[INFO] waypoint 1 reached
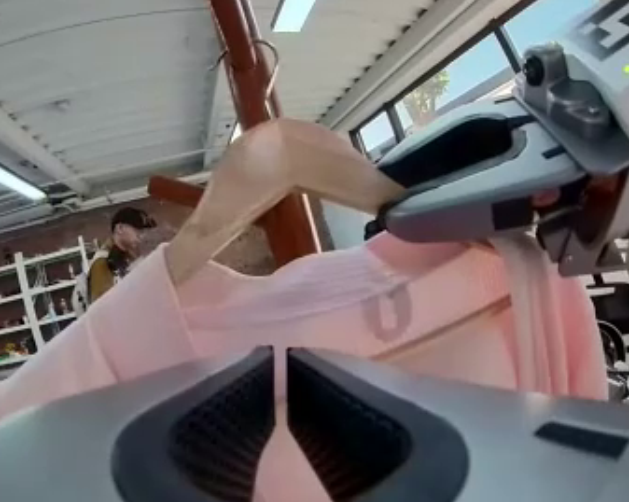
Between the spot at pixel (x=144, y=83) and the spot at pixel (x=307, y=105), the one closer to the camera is the spot at pixel (x=144, y=83).
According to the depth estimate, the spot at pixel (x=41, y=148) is 213 cm from the camera.
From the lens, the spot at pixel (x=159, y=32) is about 148 cm away.
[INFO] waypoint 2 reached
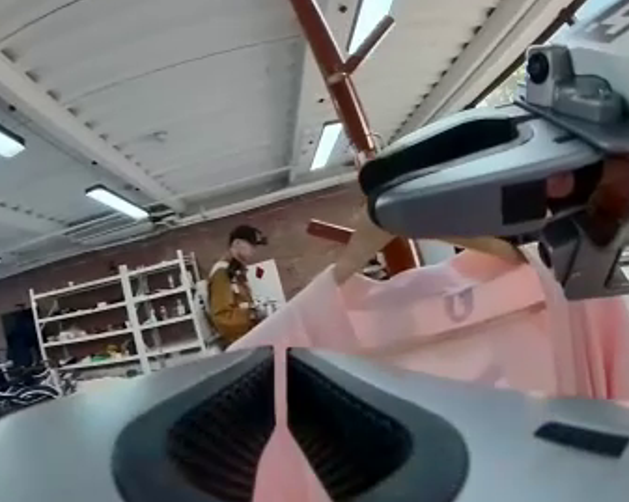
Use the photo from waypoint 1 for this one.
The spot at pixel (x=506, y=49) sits 217 cm from the camera.
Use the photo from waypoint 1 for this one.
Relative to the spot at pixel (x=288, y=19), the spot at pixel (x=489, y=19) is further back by 63 cm.
